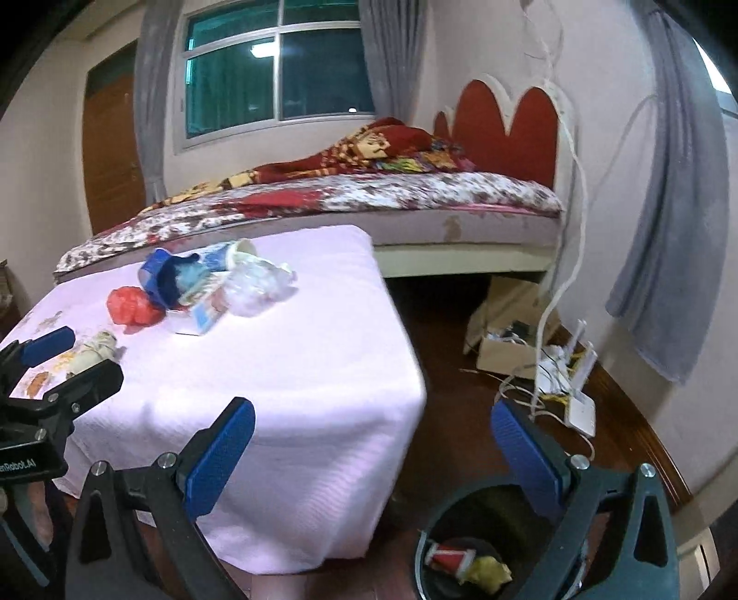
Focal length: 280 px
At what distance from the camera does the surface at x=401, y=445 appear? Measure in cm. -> Maybe 23.5 cm.
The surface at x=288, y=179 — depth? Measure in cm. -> 133.0 cm, roughly.
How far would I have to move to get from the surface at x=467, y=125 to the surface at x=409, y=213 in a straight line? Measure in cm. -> It comes to 107.1 cm.
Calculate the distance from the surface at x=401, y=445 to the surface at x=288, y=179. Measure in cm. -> It comes to 146.0 cm.
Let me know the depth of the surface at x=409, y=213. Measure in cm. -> Maybe 72.1 cm.
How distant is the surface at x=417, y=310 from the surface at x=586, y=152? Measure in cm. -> They're about 92.4 cm apart.
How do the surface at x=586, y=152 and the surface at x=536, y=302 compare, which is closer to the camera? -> The surface at x=586, y=152 is in front.
